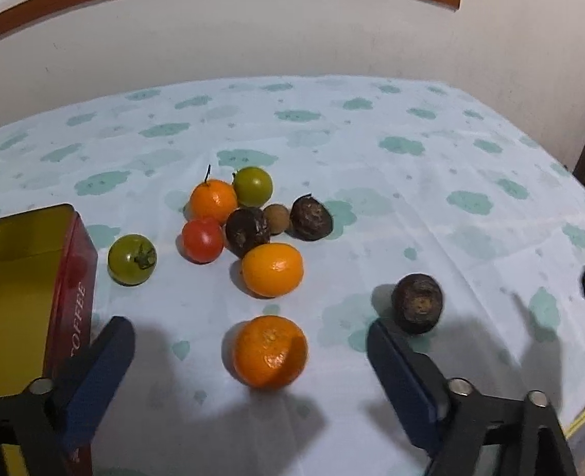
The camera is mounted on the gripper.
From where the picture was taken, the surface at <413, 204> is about 302 mm away.
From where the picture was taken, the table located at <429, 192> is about 320 mm away.
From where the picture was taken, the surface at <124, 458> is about 126 mm away.
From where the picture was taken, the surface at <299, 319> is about 204 mm away.
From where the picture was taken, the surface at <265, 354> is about 155 mm away.
